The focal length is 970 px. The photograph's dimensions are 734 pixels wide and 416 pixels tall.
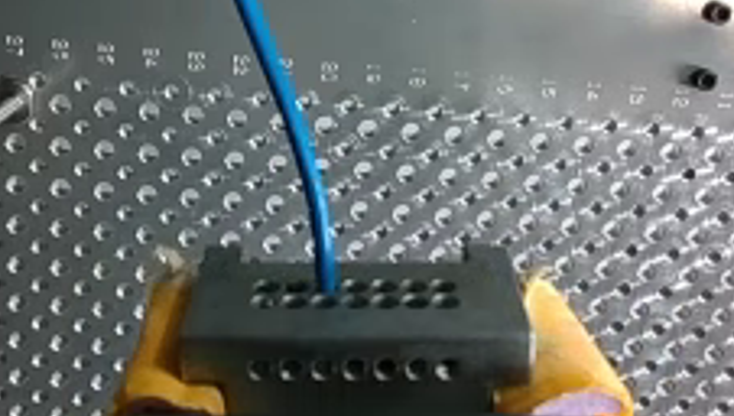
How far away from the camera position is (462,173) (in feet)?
1.49

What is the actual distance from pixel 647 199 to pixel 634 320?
62mm

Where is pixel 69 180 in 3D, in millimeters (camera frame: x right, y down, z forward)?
(-138, -13, 449)

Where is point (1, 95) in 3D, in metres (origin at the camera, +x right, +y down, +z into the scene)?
(-0.164, -0.050, 0.433)

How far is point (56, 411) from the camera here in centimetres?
49.2

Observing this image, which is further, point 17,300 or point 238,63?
point 17,300

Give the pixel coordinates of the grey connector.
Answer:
(355, 326)

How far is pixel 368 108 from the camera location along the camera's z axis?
44.3 cm

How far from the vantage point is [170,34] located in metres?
0.43

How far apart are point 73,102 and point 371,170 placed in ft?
0.46

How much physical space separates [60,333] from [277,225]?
0.12 m

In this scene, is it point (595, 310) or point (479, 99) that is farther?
point (595, 310)

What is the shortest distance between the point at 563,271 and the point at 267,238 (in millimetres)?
143

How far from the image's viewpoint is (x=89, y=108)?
438 millimetres

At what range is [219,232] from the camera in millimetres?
461

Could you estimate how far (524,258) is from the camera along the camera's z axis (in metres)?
0.47

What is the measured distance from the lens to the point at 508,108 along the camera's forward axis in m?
0.45
